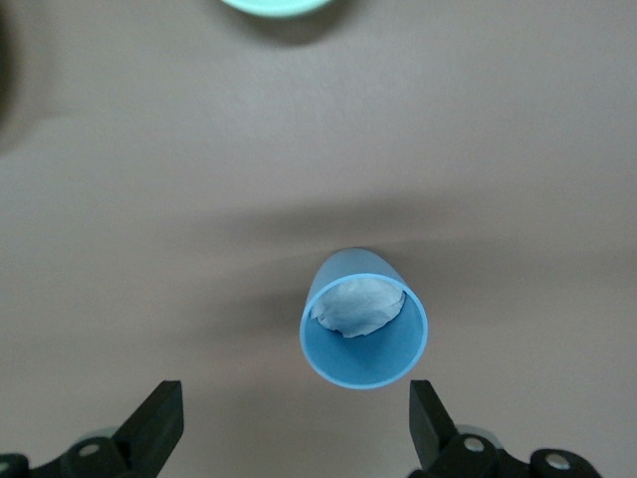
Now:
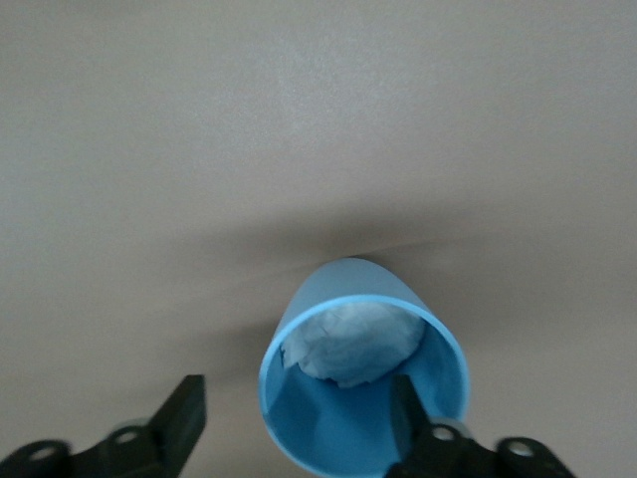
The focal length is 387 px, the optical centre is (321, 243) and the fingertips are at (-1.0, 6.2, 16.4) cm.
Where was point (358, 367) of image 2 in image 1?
[357, 324]
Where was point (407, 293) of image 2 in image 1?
[395, 274]
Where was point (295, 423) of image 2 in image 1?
[317, 354]
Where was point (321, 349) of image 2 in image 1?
[334, 309]
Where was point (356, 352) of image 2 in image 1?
[357, 313]
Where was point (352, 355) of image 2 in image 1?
[354, 314]
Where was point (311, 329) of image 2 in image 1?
[328, 295]
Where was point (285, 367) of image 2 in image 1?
[310, 319]
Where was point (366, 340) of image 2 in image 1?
[365, 305]
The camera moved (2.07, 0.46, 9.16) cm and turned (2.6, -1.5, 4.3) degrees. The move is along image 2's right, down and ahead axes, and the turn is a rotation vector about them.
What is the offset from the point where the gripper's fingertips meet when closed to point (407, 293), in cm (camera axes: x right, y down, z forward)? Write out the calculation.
Match in image 1: (395, 274)
Lens distortion: small
With the camera's turn undone = (395, 274) rotated by (-2.6, 1.5, -4.3) degrees = (409, 286)
Shift in y = 286 - 293 = -7 px, too small to triangulate
Depth ≈ 16.6 cm
Right of the camera = (x - centre x) × depth / focal length = (407 - 321) × 16.6 / 387 = 3.7 cm
Down from the camera = (y - centre y) × depth / focal length = (293 - 243) × 16.6 / 387 = 2.1 cm
From the fingertips = (right, down, depth) - fingertips = (3.7, 2.1, 16.6) - (-1.0, 6.2, 16.4) = (4.7, -4.1, 0.2) cm
Between the fingers? no
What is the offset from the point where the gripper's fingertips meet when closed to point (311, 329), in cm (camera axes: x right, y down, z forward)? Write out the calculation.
Match in image 1: (328, 295)
Lens distortion: small
With the camera's turn undone = (328, 295) rotated by (-2.6, 1.5, -4.3) degrees = (343, 312)
Shift in x = 343 - 311 = 32 px
Pixels from centre = 343 - 321 = 22 px
Depth = (focal length × move right - pixels from centre × move ahead) / shift = (387 × 2.07 - 22 × 9.16) / 32 = (801.09 - 201.52) / 32 = 599.57 / 32 = 18.7 cm
Right of the camera = (x - centre x) × depth / focal length = (311 - 321) × 18.7 / 387 = -0.5 cm
Down from the camera = (y - centre y) × depth / focal length = (329 - 243) × 18.7 / 387 = 4.2 cm
From the fingertips = (right, down, depth) - fingertips = (-0.5, 4.2, 18.7) - (-1.0, 6.2, 16.4) = (0.5, -2.0, 2.3) cm
Between the fingers? no
